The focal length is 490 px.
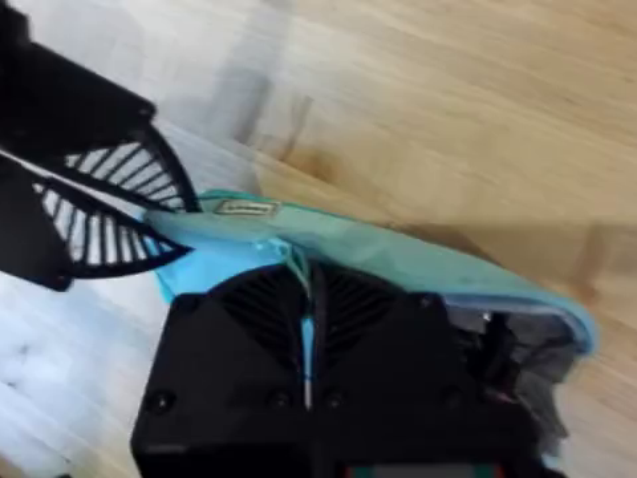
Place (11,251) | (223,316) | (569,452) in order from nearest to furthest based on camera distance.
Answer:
(223,316), (11,251), (569,452)

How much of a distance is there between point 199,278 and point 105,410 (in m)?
0.129

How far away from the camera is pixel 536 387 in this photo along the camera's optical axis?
28.0cm

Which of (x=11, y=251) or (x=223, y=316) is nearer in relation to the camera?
(x=223, y=316)

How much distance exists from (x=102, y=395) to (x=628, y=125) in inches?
14.66

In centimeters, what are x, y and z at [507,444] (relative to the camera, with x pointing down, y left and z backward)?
(4.1, -3.8, -9.9)

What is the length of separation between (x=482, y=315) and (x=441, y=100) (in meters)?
0.132

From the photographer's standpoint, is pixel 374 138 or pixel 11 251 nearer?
pixel 11 251

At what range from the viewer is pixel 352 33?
315 millimetres

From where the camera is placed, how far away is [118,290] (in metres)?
0.334

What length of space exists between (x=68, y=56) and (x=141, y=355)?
0.743 feet

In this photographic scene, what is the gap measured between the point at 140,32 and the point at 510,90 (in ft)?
0.839

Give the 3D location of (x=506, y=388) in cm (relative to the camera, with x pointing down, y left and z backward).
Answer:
(8.0, -10.1, -26.6)

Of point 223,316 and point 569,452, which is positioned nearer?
point 223,316

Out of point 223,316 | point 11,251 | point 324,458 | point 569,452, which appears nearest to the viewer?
point 324,458

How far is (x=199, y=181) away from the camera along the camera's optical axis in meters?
0.328

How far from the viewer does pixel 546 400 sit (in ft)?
0.920

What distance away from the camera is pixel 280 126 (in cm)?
32.0

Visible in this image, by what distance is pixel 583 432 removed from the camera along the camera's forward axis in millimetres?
277

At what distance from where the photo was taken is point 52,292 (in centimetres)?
34.4

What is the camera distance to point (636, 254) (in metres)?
0.277

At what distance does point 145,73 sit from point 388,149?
0.181 metres

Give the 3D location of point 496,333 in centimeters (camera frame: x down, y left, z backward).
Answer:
(5.1, -9.6, -26.7)
